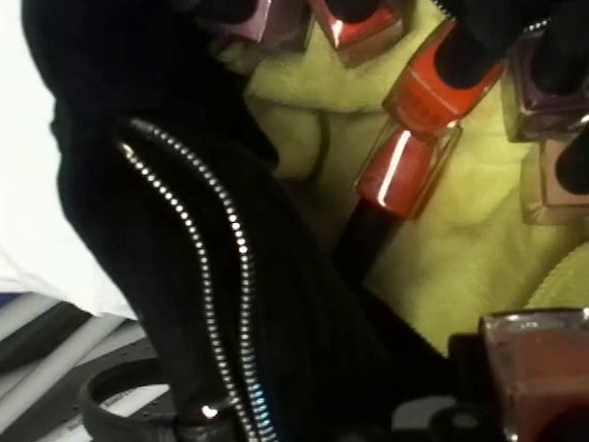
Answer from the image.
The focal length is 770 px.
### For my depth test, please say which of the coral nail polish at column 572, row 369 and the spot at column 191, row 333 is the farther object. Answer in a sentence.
Of the coral nail polish at column 572, row 369 and the spot at column 191, row 333, the one sitting further away is the spot at column 191, row 333.

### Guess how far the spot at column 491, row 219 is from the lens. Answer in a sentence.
The spot at column 491, row 219 appears at a camera distance of 30.1 cm.

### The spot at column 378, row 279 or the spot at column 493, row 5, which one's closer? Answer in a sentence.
Comparing the spot at column 493, row 5 with the spot at column 378, row 279, the nearer to the camera is the spot at column 493, row 5.

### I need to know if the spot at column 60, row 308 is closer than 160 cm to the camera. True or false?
true

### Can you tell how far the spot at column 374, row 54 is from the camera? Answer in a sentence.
From the lens, the spot at column 374, row 54 is about 28.7 cm away.

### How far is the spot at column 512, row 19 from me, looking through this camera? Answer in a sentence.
The camera is separated from the spot at column 512, row 19 by 24.4 cm.

